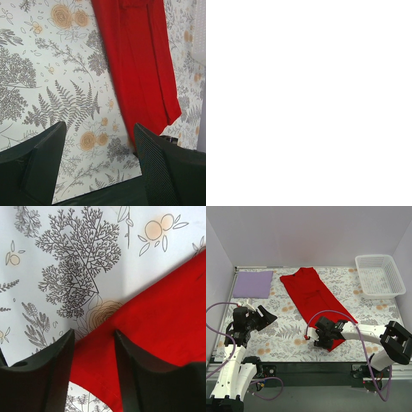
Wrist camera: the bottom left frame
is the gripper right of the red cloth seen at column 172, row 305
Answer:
No.
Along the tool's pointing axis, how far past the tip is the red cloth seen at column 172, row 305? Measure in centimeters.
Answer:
Approx. 1.1 cm.
